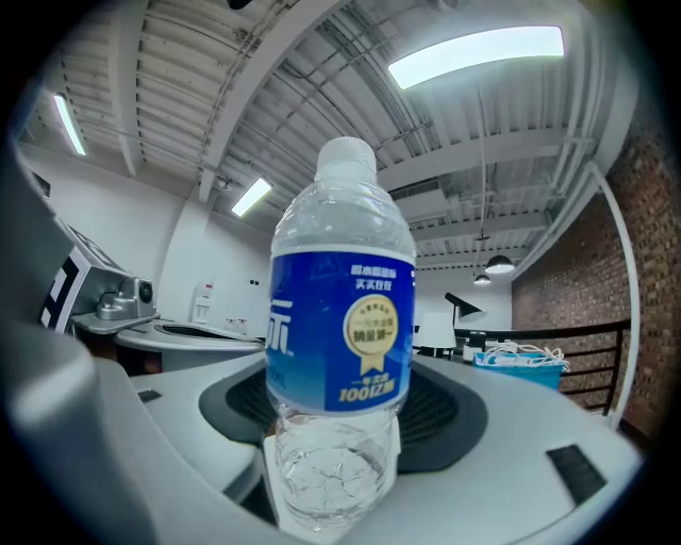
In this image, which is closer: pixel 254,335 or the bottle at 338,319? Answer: the bottle at 338,319
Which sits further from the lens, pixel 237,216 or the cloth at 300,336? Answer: I'd need a view that shows the cloth, and this one doesn't.
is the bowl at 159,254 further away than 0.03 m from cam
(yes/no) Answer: There isn't a bowl in this view.
